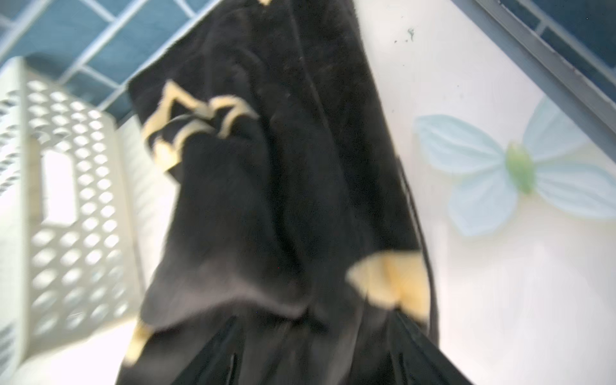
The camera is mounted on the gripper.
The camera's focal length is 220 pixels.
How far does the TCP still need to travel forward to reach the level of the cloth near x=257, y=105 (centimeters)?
~12.3 cm
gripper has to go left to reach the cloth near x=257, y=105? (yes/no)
Yes
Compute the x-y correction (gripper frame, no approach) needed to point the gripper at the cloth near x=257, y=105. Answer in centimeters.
Left by 4.3 cm, then up by 7.2 cm
